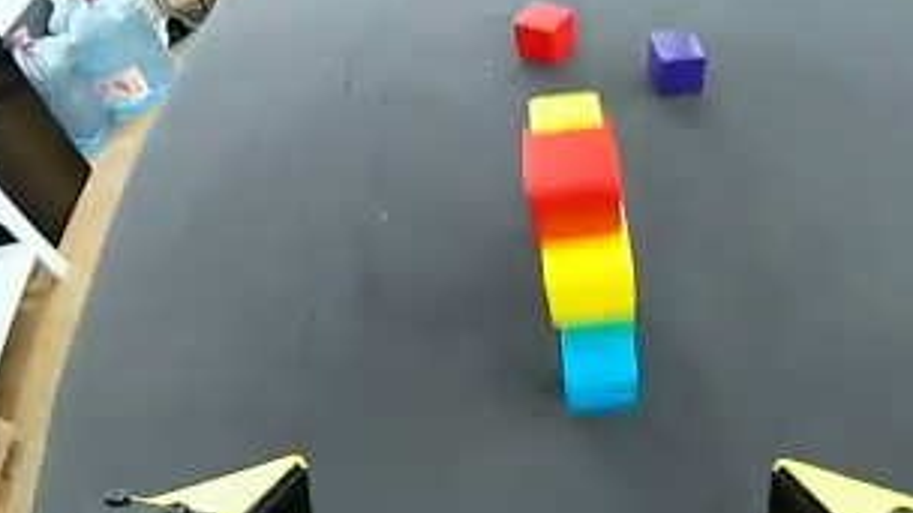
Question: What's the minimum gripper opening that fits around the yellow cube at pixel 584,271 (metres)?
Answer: 0.031 metres.

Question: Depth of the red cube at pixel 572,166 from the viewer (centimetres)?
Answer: 20.4 centimetres.

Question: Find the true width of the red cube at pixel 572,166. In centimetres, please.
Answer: 3.0 centimetres.

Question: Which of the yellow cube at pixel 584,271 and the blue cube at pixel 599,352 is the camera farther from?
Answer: The blue cube.

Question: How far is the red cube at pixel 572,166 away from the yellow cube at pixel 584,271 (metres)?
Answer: 0.037 metres.

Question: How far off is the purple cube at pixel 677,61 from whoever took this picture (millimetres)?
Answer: 373 millimetres.

